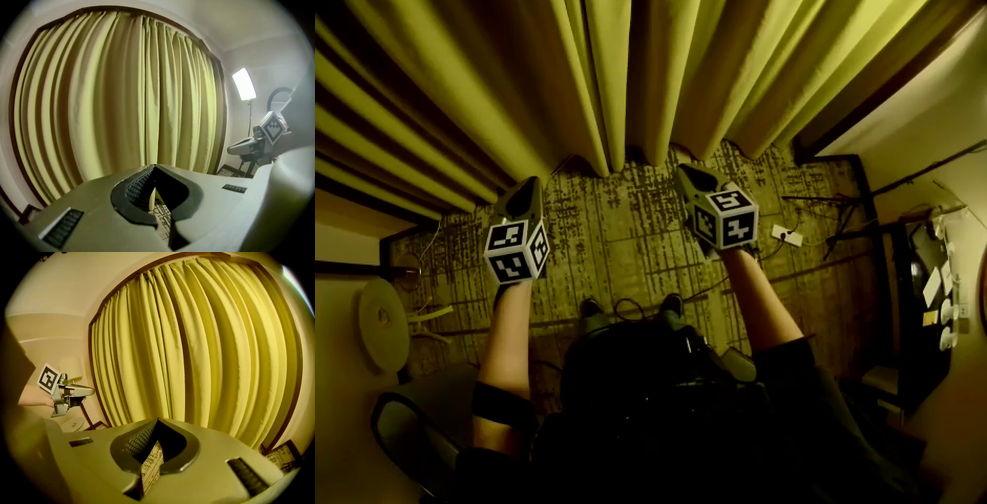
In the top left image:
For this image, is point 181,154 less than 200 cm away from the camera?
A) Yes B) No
A
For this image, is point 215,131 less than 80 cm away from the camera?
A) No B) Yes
A
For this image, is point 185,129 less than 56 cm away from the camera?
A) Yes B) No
B
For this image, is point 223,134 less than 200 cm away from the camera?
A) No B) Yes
B
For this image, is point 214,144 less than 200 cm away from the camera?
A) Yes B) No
A
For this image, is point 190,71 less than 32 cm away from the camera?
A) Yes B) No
B
